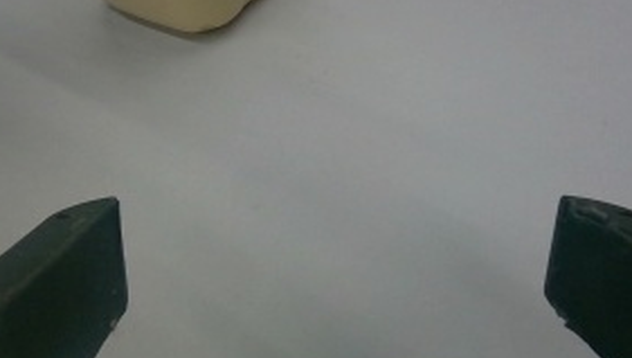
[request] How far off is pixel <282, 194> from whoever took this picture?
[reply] 17 cm.
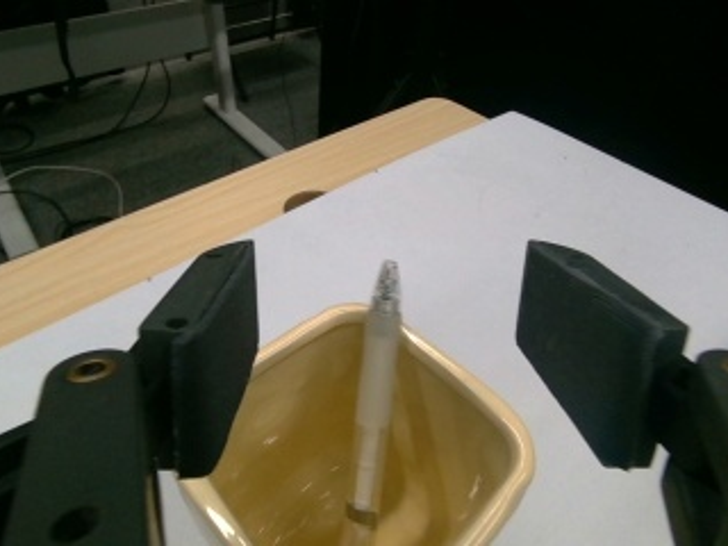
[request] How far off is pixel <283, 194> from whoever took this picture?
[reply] 42 cm.
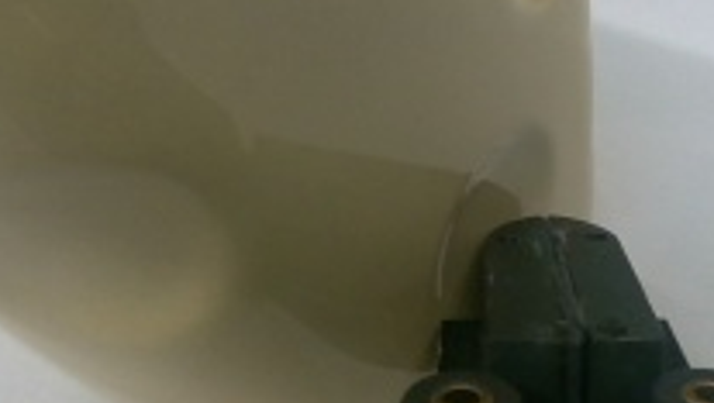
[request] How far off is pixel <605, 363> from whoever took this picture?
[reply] 7 cm.
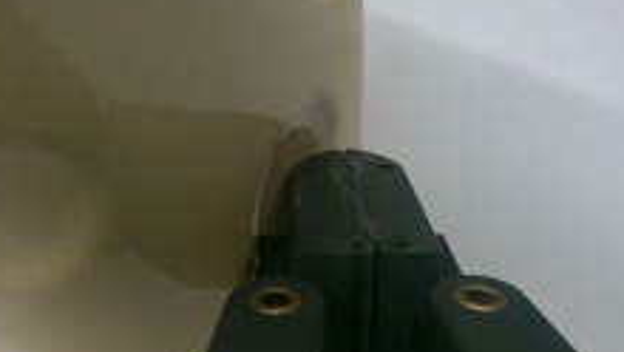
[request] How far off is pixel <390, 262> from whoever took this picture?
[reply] 8 cm.
